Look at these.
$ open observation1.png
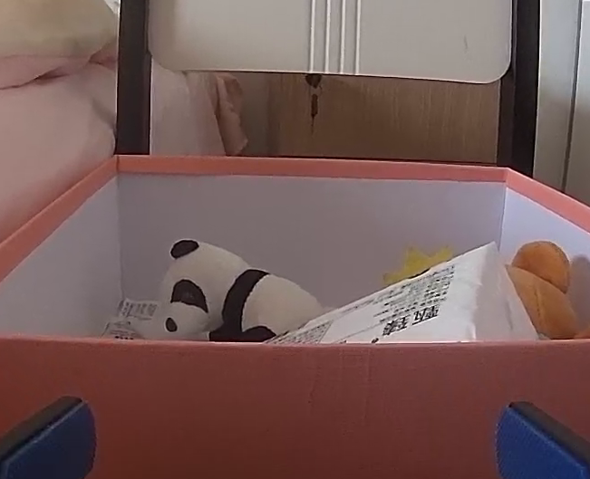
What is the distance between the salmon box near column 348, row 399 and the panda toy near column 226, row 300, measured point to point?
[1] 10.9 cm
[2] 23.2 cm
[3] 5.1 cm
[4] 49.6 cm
2
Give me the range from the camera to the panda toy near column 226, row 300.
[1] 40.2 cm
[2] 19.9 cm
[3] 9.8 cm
1
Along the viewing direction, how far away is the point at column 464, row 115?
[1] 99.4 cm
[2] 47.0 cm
1
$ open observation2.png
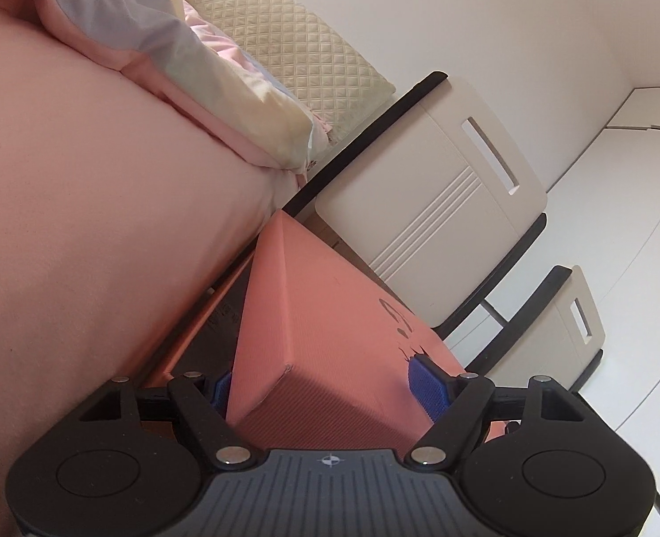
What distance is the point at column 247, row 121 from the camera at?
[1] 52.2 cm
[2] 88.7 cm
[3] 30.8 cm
3
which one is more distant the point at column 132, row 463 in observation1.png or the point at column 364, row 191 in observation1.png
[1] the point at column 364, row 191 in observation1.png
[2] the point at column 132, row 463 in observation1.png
1
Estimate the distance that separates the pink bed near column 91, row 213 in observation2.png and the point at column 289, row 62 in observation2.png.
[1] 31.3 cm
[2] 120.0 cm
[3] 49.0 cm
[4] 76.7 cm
2
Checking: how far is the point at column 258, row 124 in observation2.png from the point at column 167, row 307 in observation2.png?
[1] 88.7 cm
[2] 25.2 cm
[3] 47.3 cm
2
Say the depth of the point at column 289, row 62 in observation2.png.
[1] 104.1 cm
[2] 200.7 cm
1
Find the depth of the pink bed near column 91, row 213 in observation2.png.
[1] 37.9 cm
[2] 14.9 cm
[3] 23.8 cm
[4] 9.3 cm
4
